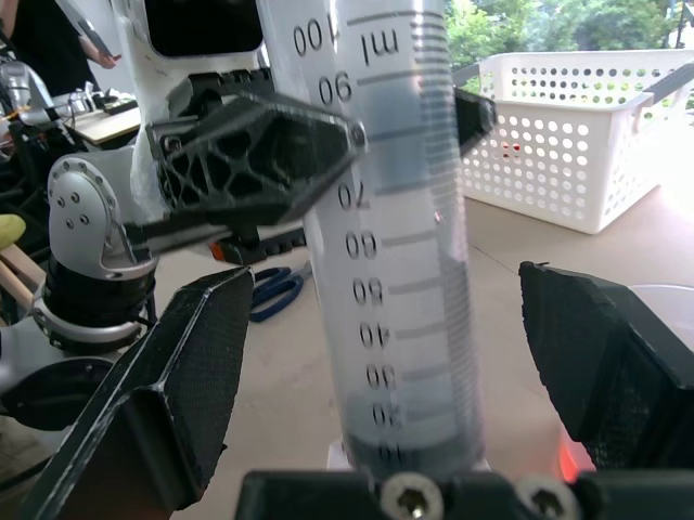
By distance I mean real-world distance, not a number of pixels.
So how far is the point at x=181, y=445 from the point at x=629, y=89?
About 587 millimeters.
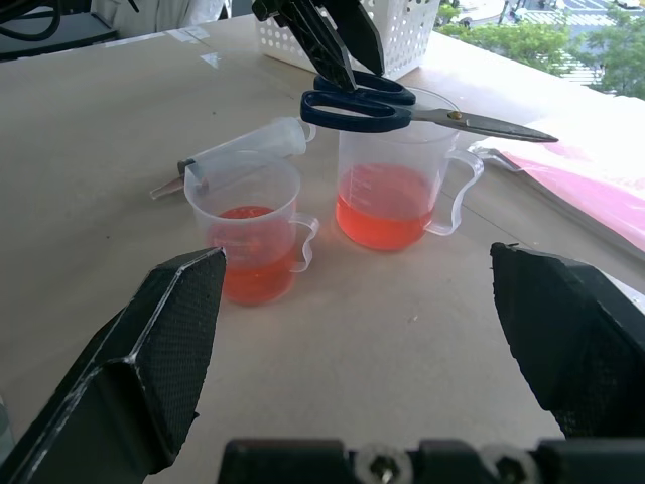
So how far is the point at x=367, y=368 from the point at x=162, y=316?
About 214 millimeters.
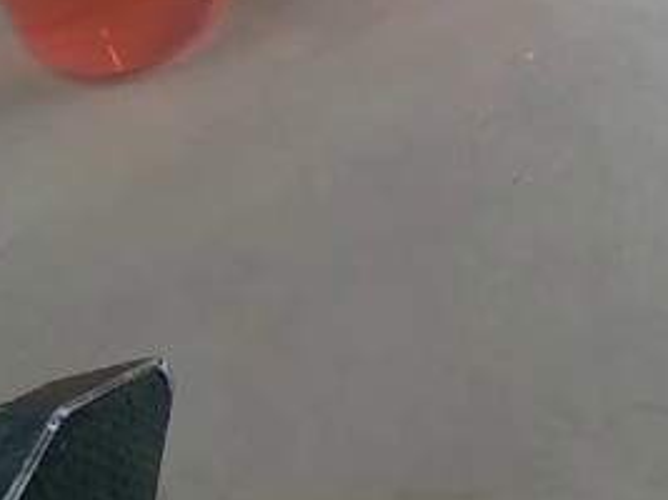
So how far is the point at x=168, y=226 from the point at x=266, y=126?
About 42 millimeters.
